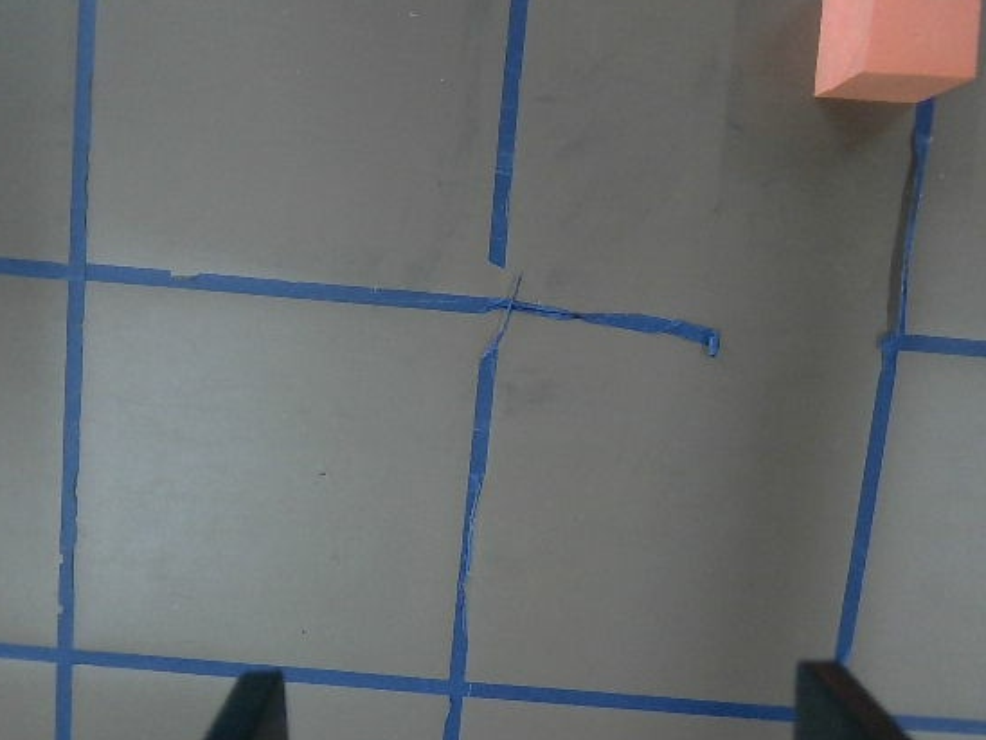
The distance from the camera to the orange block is 41.5 cm.
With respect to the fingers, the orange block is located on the right.
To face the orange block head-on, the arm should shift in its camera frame up.
